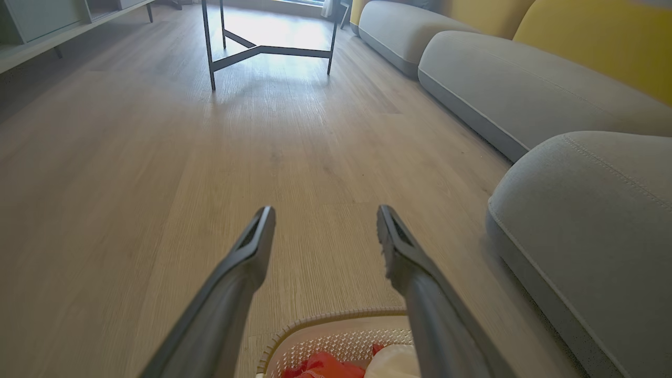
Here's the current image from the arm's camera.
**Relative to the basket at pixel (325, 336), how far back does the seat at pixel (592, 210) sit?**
2.2 inches.

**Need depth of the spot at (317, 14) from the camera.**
130.1 inches.

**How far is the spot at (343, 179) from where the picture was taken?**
32.4 inches.

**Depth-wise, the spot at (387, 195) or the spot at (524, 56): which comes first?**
The spot at (387, 195).

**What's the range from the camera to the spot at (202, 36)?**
71.6 inches.

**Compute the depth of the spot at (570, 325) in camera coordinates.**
17.8 inches.

